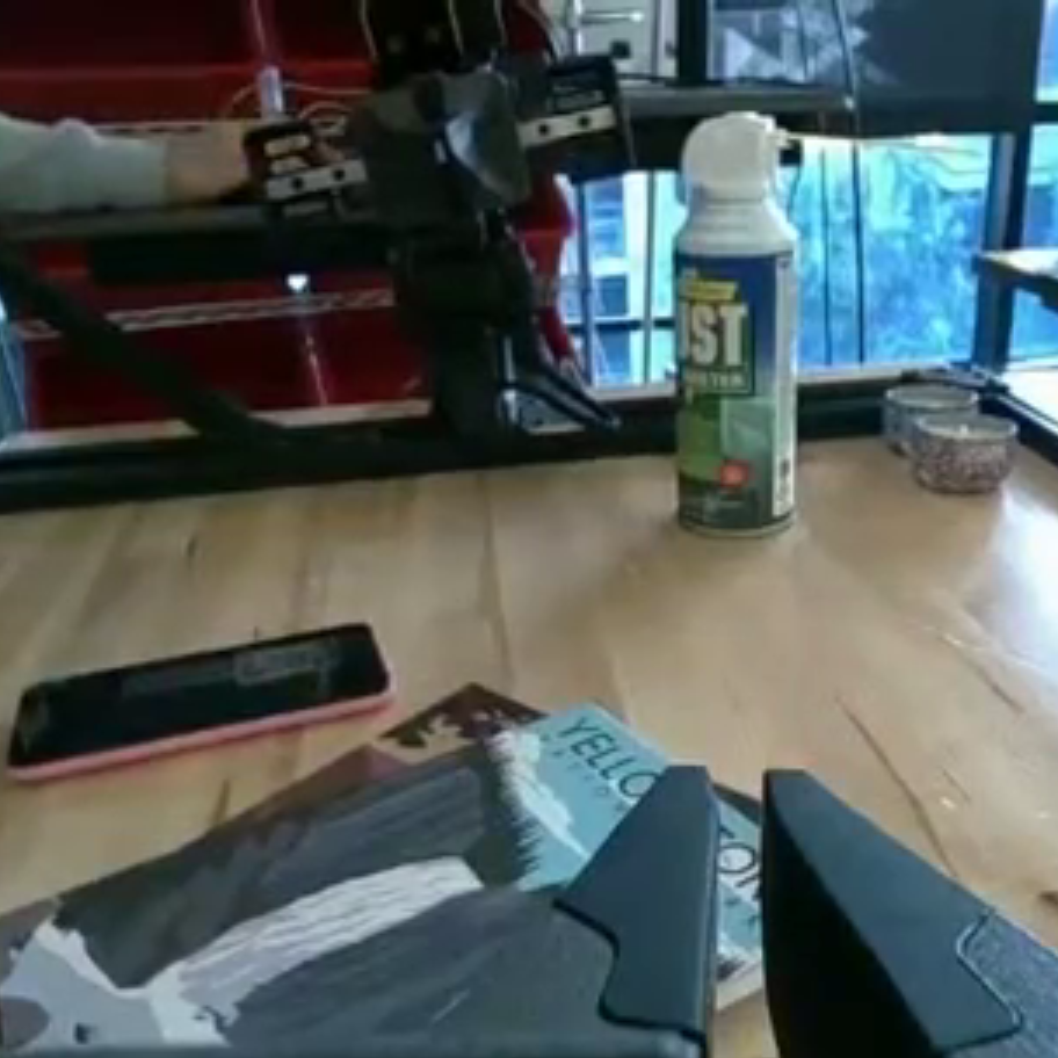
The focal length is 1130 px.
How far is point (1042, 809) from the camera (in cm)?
39.7
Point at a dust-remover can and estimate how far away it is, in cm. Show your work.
Location: (739, 241)
Opposite edges: (736, 116), (736, 534)
Size in pixels = 534 - 116 = 418 px
Physical size ≈ 21.3 cm
Distance from the camera = focal length × physical size / size in pixels = 1130 × 21.3 / 418 = 57.6 cm
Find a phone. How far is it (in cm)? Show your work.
Location: (144, 711)
Opposite edges: (13, 737), (385, 662)
Size in pixels = √((385 - 13)² + (737 - 662)²) = 379 px
Physical size ≈ 15.1 cm
Distance from the camera = focal length × physical size / size in pixels = 1130 × 15.1 / 379 = 45.0 cm
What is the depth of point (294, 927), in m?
0.333
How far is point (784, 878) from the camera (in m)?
0.088
